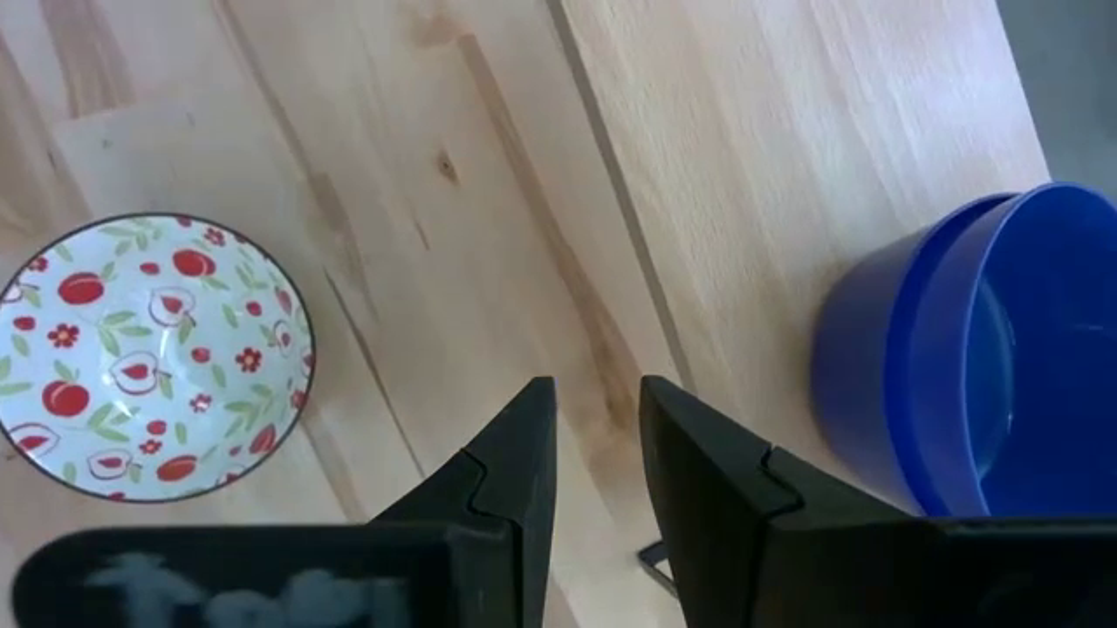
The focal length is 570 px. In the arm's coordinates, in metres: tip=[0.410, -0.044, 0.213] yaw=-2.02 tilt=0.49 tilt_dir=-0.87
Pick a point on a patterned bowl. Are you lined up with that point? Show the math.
Patterned bowl: pixel (157, 337)
Where the gripper would land: (490, 378)
Offset right in the image ≈ -0.164 m
Offset up in the image ≈ 0.020 m
Image right, in the arm's axes = (cos(yaw), sin(yaw)) = (cos(-2.02), sin(-2.02)) = (-0.434, -0.901)
Image up, in the arm's axes = (-sin(yaw), cos(yaw)) = (0.901, -0.434)
Move = offset right * image right + offset up * image up = -0.164 * (-0.434, -0.901) + 0.020 * (0.901, -0.434) = (0.089, 0.139) m
New position = tip + move = (0.410, -0.044) + (0.089, 0.139) = (0.499, 0.095) m
Length of the move = sqrt(0.089^2 + 0.139^2) = 0.165 m
Lined up (within 0.02 m)? 0.165 >= 0.02, so no
